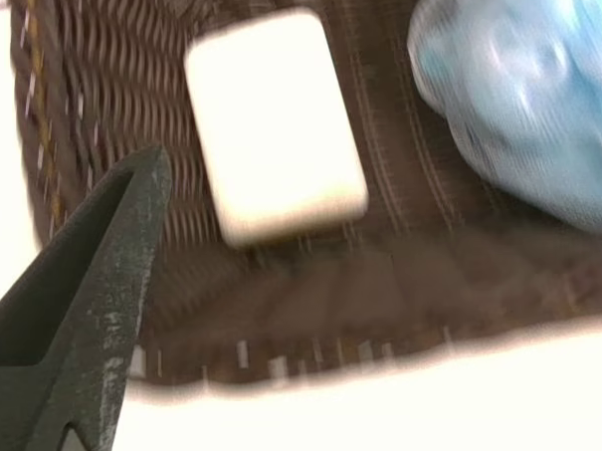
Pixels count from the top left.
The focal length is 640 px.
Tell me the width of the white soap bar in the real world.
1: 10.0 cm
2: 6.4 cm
2
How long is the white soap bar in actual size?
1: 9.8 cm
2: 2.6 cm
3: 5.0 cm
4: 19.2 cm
1
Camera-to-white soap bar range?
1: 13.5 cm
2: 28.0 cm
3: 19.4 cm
2
